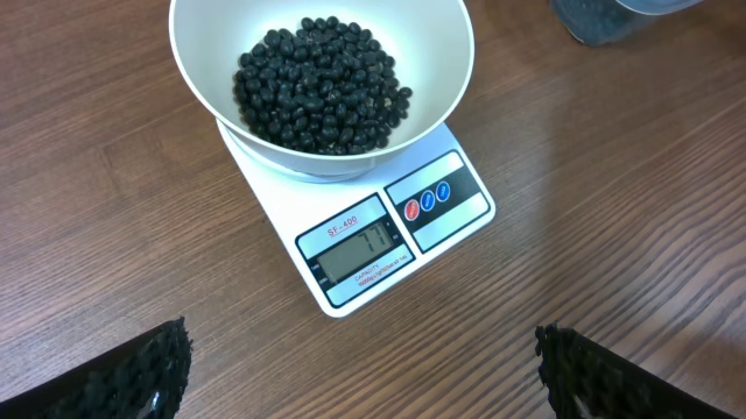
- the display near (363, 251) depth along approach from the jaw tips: 15.2 cm
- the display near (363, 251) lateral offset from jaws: left 0.8 cm
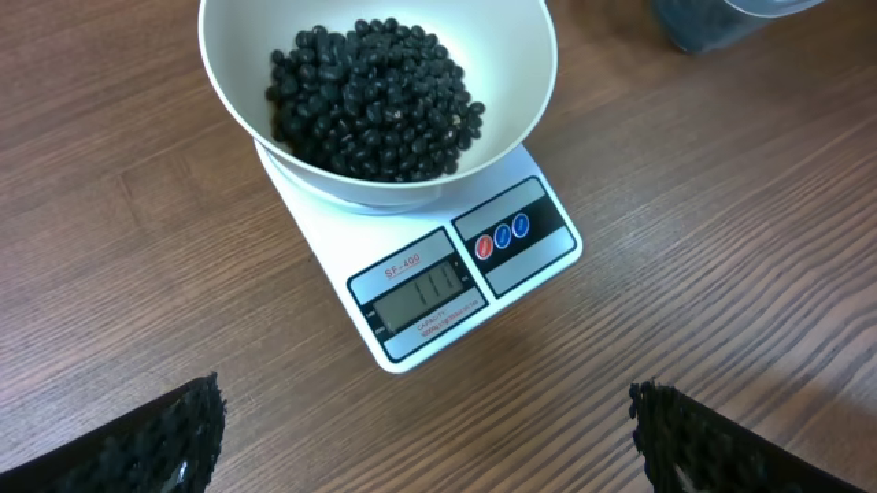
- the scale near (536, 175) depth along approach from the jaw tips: 21.2 cm
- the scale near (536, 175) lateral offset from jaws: right 6.3 cm
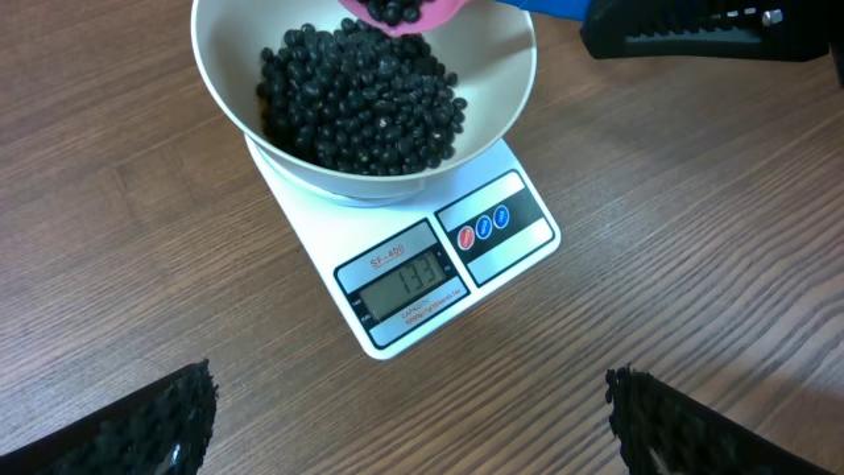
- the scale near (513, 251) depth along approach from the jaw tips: 17.8 cm
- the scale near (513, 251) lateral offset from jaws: right 5.9 cm
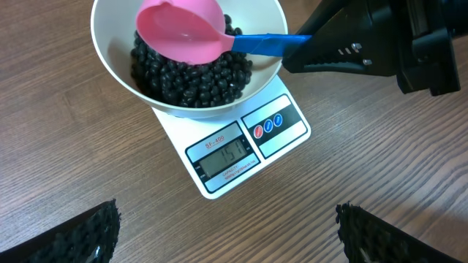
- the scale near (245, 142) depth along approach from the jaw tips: 16.6 cm
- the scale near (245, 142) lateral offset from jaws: right 1.2 cm
